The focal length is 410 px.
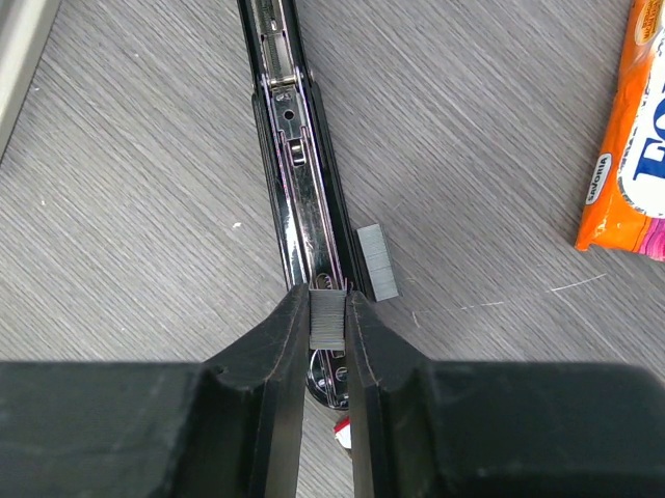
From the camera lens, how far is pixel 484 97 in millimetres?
194

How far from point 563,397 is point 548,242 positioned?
18.5 cm

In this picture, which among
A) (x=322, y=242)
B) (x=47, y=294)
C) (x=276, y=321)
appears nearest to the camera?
(x=276, y=321)

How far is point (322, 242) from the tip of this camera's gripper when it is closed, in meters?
0.029

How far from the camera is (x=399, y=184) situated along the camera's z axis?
19.4 centimetres

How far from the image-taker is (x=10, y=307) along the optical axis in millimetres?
190

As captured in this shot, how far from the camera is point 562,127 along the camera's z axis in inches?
7.69

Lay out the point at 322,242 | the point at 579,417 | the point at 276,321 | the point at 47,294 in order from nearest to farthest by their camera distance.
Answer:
the point at 579,417 < the point at 276,321 < the point at 322,242 < the point at 47,294

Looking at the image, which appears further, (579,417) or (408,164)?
(408,164)

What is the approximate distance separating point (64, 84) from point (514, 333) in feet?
0.803

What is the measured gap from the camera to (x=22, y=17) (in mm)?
188

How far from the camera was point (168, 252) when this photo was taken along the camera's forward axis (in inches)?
7.53

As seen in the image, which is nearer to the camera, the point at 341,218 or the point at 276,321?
the point at 276,321

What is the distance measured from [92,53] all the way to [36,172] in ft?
0.204

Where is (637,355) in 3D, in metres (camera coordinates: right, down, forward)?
(0.149, 0.052, 0.197)

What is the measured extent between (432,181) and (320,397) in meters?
0.112

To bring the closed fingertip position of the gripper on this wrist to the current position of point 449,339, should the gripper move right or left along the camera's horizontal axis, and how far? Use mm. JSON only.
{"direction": "right", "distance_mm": 58}

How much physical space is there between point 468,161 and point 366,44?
0.074 metres

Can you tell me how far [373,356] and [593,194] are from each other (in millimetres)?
152

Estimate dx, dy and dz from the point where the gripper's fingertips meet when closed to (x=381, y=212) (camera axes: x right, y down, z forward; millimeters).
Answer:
(25, -35, 44)

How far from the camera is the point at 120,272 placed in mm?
191

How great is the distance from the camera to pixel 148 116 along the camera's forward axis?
19.0cm

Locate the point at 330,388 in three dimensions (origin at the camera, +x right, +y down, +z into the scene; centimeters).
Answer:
(-0.1, 5.9, 17.1)

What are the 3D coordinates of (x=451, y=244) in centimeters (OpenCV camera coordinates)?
(5.6, -0.2, 19.5)

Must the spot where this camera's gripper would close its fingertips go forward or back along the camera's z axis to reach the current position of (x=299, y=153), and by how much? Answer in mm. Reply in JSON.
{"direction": "forward", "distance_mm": 21}

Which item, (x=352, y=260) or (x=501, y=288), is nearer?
(x=352, y=260)

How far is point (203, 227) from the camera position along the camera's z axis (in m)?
0.192
